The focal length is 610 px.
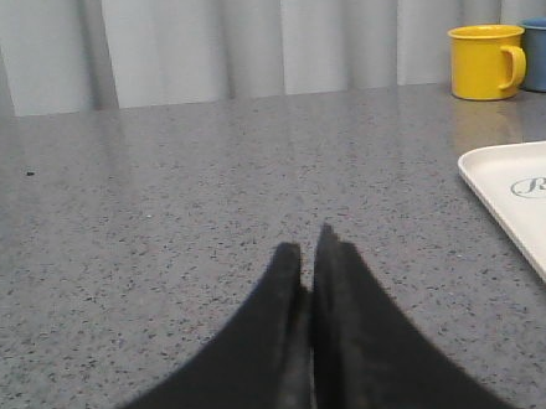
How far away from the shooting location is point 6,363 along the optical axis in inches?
11.36

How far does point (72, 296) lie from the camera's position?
0.336 metres

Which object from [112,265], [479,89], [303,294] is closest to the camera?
[303,294]

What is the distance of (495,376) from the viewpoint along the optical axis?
24.1 cm

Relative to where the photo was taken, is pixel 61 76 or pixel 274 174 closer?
pixel 274 174

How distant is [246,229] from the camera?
1.265ft

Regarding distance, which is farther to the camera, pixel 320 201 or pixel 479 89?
pixel 479 89

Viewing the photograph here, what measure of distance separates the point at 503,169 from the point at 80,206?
305 millimetres

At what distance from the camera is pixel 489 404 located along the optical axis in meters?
0.067

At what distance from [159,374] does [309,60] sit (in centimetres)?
49.5

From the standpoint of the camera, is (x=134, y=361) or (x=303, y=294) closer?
(x=303, y=294)

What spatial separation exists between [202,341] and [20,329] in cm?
9.4

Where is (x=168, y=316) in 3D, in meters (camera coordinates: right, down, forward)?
(-0.050, 0.054, 0.307)

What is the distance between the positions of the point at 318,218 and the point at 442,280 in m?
0.104

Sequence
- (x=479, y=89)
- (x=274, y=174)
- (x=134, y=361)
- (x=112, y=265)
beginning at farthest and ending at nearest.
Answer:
(x=479, y=89) → (x=274, y=174) → (x=112, y=265) → (x=134, y=361)

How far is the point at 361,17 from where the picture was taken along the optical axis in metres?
0.684

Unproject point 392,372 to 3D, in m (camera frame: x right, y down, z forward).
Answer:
(0.014, 0.020, 0.074)

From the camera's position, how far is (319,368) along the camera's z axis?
0.335 feet

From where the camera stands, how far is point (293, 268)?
0.363ft

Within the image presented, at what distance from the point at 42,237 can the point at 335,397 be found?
36.0 centimetres

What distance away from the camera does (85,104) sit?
723mm

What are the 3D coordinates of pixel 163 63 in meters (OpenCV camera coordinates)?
(-0.126, -0.162, 0.699)

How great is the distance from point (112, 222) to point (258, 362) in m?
0.358
